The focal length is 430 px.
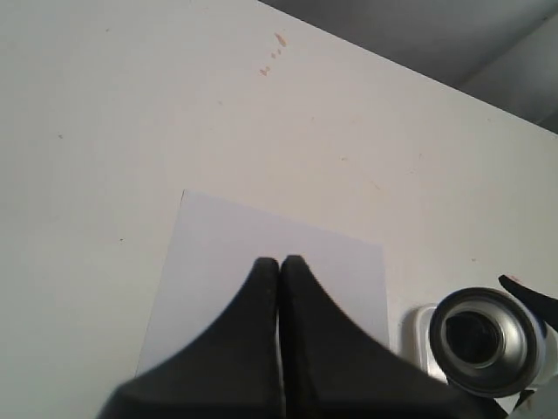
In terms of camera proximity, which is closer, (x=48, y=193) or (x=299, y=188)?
(x=48, y=193)

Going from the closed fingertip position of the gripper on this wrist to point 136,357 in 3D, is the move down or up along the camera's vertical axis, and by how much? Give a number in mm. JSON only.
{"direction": "down", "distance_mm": 87}

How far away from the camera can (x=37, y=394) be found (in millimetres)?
275

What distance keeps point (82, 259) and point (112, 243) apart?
0.079 ft

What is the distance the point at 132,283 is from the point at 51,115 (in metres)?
0.164

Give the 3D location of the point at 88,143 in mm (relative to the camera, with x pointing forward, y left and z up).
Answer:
(373, 163, 40)

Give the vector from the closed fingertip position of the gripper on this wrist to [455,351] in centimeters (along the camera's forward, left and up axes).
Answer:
(12.6, -9.9, -6.0)

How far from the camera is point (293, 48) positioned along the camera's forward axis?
558 millimetres

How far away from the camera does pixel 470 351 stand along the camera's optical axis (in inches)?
9.55

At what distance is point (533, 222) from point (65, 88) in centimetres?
58.0

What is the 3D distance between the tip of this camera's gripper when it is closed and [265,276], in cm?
2.2

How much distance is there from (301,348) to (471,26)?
2.608 ft

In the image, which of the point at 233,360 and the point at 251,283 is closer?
the point at 233,360

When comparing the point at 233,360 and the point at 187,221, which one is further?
the point at 187,221

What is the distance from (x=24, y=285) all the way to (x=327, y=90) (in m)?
0.390

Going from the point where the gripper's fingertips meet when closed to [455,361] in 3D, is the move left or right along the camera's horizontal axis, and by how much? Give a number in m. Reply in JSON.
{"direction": "right", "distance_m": 0.097}

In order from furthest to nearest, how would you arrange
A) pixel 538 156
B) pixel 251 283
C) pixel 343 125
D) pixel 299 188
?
pixel 538 156 → pixel 343 125 → pixel 299 188 → pixel 251 283

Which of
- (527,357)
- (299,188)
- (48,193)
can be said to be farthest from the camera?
(299,188)

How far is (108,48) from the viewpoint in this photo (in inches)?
17.03

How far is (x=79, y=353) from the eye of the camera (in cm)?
29.6

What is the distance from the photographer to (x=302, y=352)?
7.1cm

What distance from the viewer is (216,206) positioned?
0.394m

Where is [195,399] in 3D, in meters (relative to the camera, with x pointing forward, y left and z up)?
(0.052, 0.010, -0.025)

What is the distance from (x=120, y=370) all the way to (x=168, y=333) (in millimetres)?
40

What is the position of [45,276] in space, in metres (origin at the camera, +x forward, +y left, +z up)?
(0.310, 0.166, -0.062)

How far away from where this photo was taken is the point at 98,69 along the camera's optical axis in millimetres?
416

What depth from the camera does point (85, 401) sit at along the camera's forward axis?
284mm
